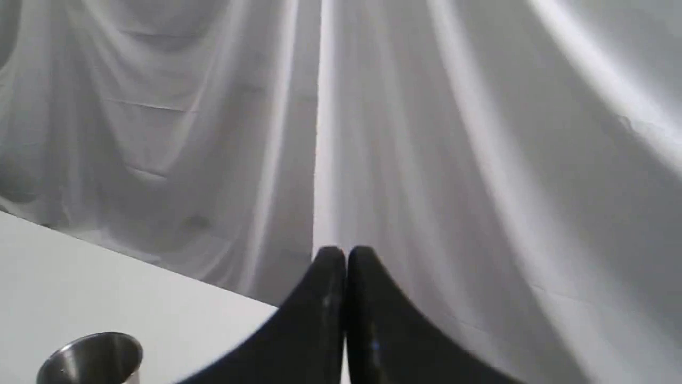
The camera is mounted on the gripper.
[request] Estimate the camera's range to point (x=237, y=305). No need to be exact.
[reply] Approx. 73 cm.
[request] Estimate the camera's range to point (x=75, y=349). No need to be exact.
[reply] Approx. 47 cm.
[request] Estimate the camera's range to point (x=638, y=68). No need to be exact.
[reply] Approx. 49 cm.
